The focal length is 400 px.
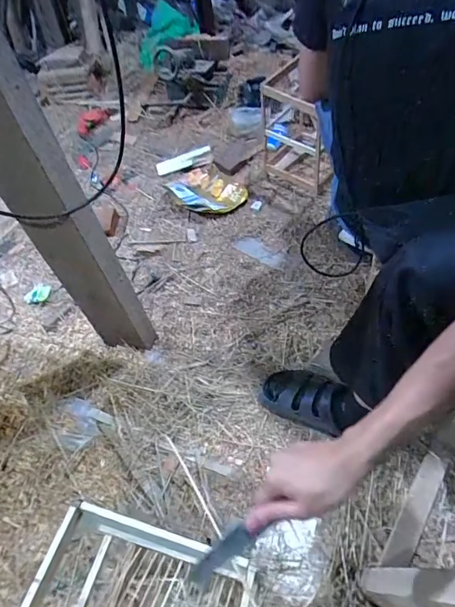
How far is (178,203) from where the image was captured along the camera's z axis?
4.610 ft

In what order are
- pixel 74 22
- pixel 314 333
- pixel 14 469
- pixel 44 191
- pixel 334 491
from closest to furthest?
pixel 334 491 < pixel 44 191 < pixel 14 469 < pixel 314 333 < pixel 74 22

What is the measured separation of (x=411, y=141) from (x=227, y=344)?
1.924ft

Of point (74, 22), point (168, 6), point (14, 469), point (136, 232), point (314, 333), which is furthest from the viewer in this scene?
point (74, 22)

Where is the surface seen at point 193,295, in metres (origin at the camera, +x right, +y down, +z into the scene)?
(-0.098, -0.024, 1.142)

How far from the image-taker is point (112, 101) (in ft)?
6.328

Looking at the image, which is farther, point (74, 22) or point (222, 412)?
point (74, 22)

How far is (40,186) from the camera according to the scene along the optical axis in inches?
24.47

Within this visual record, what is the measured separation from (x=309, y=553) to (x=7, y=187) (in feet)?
2.598

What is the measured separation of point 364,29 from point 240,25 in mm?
1602

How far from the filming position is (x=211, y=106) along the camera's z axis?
1620 millimetres

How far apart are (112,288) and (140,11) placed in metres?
1.899

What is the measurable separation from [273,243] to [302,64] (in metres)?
0.527

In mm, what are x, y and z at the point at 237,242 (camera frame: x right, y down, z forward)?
(32, -190, 1262)

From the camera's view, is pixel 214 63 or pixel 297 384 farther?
pixel 214 63

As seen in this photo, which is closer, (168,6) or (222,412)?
(222,412)

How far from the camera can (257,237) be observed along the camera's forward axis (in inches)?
50.59

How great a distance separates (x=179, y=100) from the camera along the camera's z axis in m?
1.640

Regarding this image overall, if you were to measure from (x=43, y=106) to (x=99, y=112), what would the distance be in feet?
1.154

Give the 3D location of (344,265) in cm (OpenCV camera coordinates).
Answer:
(32.8, -10.6, 113.4)

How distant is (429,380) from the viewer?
15.01 inches

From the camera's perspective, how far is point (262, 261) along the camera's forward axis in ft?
4.000

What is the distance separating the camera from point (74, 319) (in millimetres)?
1117
